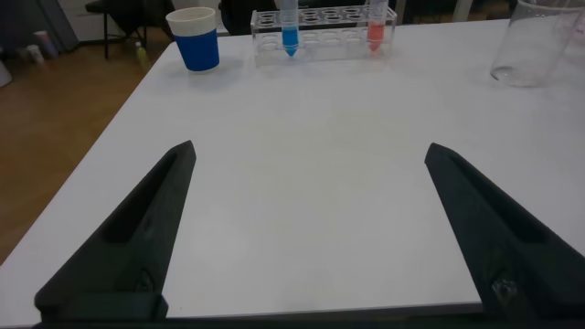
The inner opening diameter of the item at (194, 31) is 6.7 centimeters.
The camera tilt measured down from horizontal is 43°.
